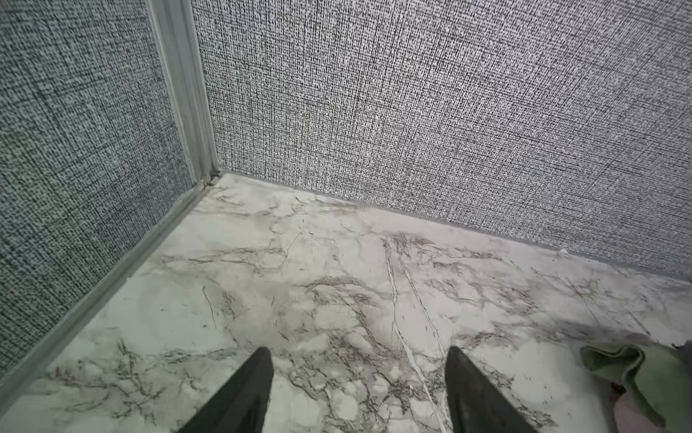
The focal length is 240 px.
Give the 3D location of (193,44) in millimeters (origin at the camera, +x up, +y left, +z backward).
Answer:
(269, 263, -391)

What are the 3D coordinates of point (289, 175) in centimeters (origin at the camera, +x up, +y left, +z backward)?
(9.3, 14.1, -52.6)

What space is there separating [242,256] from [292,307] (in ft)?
0.365

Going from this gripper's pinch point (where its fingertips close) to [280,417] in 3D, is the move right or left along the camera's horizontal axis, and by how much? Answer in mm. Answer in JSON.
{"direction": "left", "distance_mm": 73}

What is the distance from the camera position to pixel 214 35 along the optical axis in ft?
1.282

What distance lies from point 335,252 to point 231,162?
0.309m

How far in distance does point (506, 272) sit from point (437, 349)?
23.0cm

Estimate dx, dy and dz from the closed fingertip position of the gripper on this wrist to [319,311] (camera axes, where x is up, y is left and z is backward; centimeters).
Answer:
(-6.2, 4.7, -23.0)

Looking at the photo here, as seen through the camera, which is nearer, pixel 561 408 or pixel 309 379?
pixel 309 379

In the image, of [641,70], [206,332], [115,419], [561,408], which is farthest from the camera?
[641,70]

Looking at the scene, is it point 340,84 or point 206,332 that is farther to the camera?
point 340,84

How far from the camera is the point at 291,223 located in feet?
1.412

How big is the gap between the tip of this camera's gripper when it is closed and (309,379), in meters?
0.212

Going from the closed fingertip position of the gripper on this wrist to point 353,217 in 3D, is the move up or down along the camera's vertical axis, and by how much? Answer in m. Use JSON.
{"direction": "up", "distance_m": 0.058}

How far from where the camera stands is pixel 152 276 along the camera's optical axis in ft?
1.019

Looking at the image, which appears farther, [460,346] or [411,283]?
[411,283]

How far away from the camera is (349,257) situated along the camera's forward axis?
40.3 cm

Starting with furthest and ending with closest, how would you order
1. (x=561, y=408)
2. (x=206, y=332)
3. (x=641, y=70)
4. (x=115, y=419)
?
1. (x=641, y=70)
2. (x=561, y=408)
3. (x=206, y=332)
4. (x=115, y=419)

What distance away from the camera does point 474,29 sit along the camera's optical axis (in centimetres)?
36.1

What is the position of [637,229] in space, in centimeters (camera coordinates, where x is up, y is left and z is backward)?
(-1.6, -62.3, -53.3)

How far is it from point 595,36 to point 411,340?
1.616 feet

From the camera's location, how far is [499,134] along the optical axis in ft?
1.466

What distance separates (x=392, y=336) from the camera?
323mm

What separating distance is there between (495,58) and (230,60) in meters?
0.435

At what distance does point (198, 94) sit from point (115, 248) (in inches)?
10.65

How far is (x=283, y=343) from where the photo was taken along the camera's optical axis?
288 mm

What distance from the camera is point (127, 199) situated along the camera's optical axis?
365 mm
